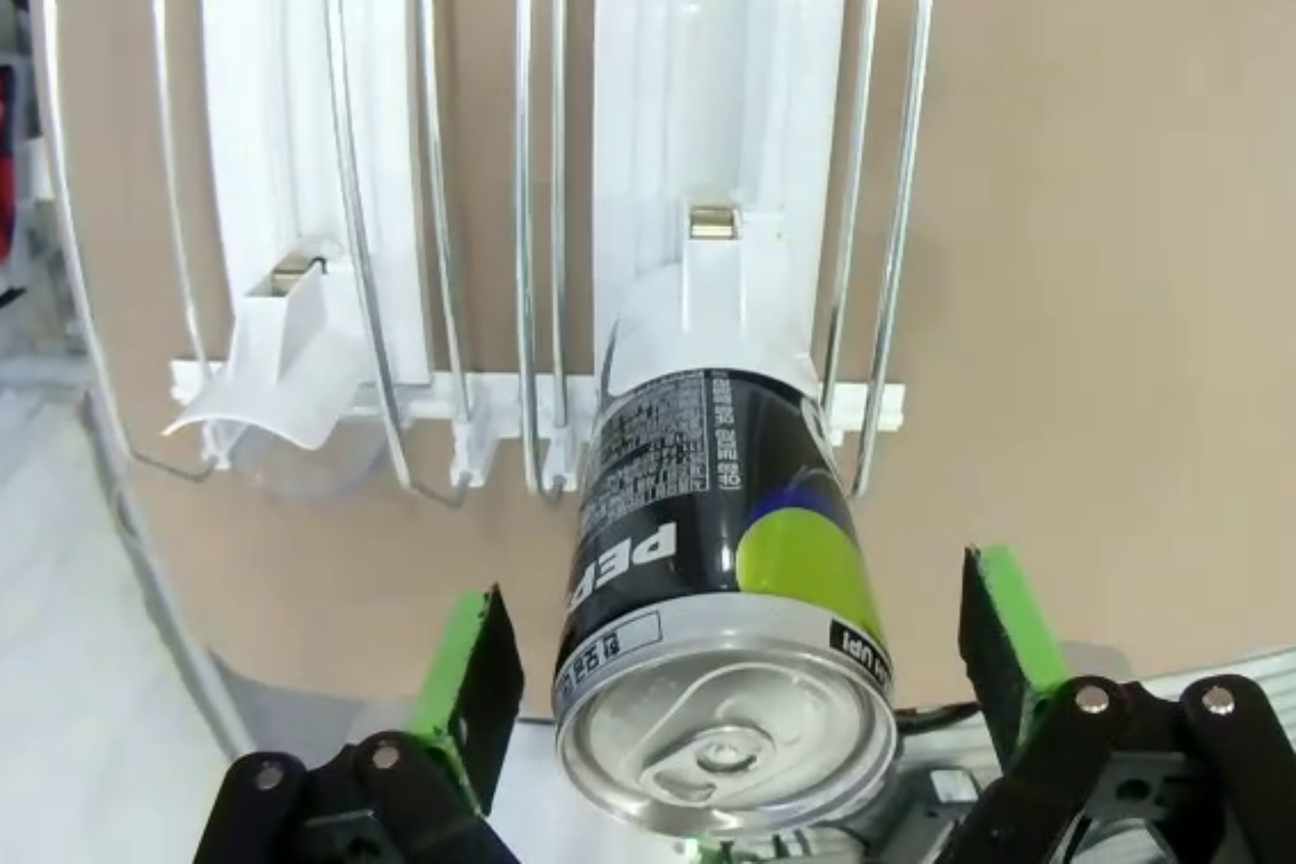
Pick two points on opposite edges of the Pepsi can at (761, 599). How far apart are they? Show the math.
Physical span ≈ 5.1 cm
Edges: (566, 613), (871, 592)
Span in pixels = sqrt((871 - 566)^2 + (613 - 592)^2) = 306 px
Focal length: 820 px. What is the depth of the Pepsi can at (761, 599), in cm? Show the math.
Depth = focal length * physical span / span in pixels = 820 * 5.1 / 306 = 13.7 cm
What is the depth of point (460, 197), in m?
0.23
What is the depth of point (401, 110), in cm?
21.1
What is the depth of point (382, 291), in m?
0.23
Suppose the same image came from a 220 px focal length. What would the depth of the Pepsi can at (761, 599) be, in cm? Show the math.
Depth = focal length * physical span / span in pixels = 220 * 5.1 / 306 = 3.7 cm
